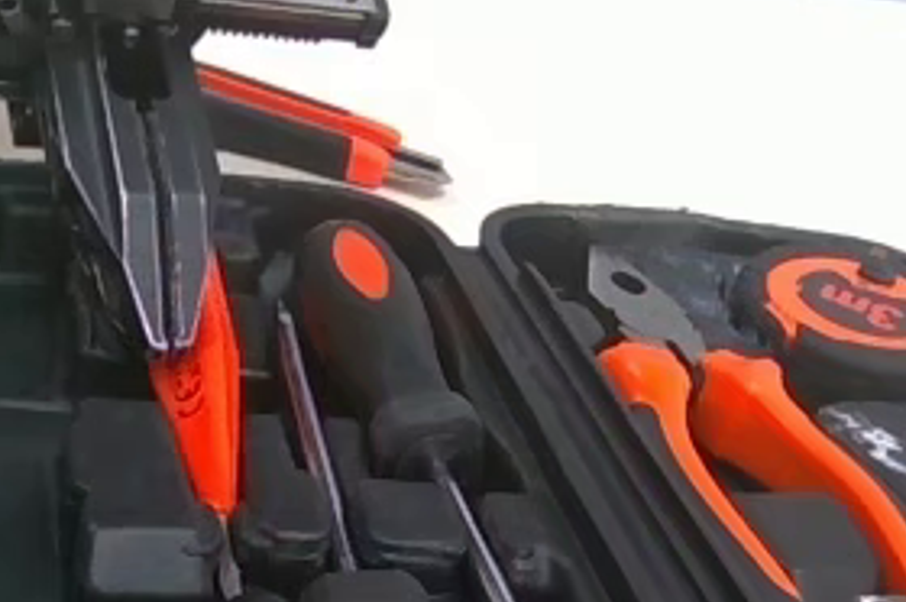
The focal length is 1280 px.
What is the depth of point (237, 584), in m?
0.218
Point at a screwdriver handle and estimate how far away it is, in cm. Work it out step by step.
Location: (364, 302)
Opposite edges: (330, 376), (429, 329)
Size in the image = √((429 - 330)² + (376 - 329)²) = 110 px
True size ≈ 2.4 cm
Distance = focal length · true size / size in the image = 1280 · 2.4 / 110 = 27.9 cm
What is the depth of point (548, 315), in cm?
29.1
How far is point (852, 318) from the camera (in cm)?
31.9
